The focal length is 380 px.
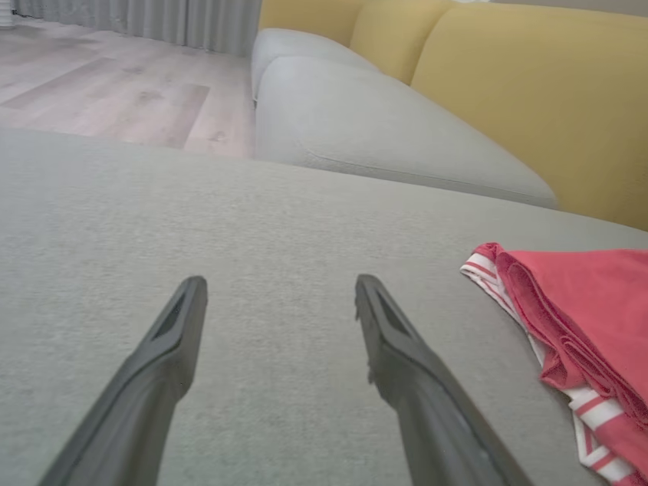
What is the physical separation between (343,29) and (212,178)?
2.684 metres

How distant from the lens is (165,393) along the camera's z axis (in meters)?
0.069

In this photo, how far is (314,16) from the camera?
8.463 feet

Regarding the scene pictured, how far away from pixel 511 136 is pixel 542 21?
1.000 feet

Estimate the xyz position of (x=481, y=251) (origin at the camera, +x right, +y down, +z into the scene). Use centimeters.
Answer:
(12.5, 0.7, 31.5)

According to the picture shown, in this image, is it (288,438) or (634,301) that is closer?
(288,438)

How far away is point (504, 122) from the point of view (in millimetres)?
1044

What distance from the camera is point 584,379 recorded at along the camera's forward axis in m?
0.233

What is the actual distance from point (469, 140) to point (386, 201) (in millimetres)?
546

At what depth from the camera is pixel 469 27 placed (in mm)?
1293

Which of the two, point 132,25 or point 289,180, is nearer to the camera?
point 289,180

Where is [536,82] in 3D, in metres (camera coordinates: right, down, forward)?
(0.509, -0.387, 0.963)

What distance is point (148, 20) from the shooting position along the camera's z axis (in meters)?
3.156

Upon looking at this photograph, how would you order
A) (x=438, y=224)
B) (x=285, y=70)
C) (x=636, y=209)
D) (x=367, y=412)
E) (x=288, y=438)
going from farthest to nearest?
(x=285, y=70)
(x=636, y=209)
(x=438, y=224)
(x=367, y=412)
(x=288, y=438)

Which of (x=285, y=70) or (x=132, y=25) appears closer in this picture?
(x=285, y=70)

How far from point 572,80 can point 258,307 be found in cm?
93.9

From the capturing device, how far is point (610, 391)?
0.223m

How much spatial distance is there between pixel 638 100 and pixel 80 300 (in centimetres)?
91.7

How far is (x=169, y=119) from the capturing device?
62.81 inches

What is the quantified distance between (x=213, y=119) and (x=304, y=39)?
29.80 inches

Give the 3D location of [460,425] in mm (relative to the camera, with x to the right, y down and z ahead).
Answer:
(23, 31, 65)

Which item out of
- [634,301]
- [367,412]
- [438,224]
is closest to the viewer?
[367,412]

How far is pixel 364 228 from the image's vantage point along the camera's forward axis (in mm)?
341
